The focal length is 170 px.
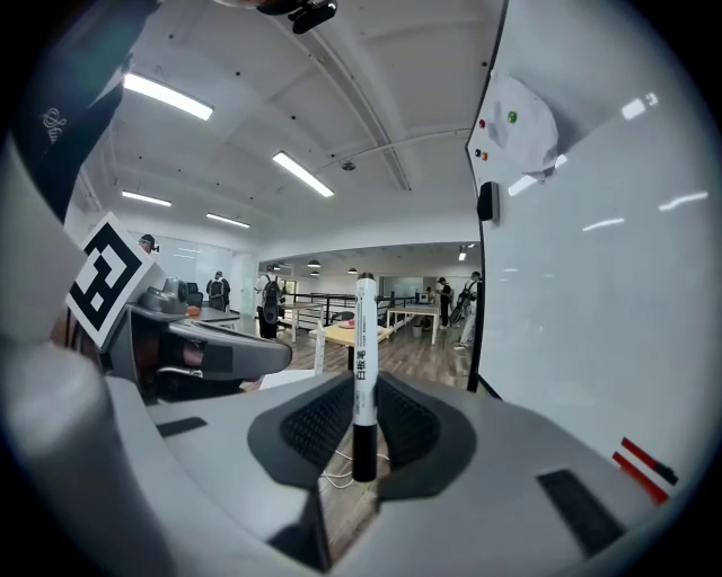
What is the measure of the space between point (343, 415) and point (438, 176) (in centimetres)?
377.9

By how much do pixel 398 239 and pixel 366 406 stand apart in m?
3.519

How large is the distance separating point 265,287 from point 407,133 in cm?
358.1

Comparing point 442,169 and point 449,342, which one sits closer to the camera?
point 442,169

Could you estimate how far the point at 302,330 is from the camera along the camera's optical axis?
4364 millimetres

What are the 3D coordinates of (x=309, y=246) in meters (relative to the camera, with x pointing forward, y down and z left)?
(4.320, -1.149, 1.457)

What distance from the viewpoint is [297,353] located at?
2.788m

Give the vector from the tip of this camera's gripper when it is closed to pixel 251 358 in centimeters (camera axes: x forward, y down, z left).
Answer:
(0.9, 0.2, 8.3)

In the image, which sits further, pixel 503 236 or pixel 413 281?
pixel 413 281

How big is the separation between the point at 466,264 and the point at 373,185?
3195mm

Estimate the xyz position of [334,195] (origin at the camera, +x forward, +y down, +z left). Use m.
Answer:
(3.679, -2.211, 0.712)

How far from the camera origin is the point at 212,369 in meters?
0.095

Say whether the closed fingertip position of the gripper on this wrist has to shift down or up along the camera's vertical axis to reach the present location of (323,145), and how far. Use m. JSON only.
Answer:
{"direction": "up", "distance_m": 2.464}

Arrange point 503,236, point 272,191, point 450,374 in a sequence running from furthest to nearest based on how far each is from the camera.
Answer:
point 272,191, point 450,374, point 503,236

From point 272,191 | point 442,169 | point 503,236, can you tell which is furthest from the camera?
point 272,191

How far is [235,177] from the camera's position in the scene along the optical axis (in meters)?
2.787

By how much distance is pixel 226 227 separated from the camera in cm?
428.0

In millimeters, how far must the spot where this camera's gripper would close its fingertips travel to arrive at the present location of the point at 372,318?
39

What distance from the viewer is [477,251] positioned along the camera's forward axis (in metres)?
4.145

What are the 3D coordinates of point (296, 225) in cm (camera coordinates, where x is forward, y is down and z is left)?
(451.2, -181.9, 195.8)

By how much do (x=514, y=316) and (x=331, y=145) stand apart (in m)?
3.302

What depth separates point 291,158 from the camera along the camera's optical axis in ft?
6.114

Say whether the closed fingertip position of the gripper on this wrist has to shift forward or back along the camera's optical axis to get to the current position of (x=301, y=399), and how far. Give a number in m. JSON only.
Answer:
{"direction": "back", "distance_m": 0.039}

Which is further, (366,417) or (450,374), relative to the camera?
(450,374)

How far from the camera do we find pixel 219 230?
13.613 feet

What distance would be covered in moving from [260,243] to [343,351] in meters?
4.661

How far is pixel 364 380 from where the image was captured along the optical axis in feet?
0.358
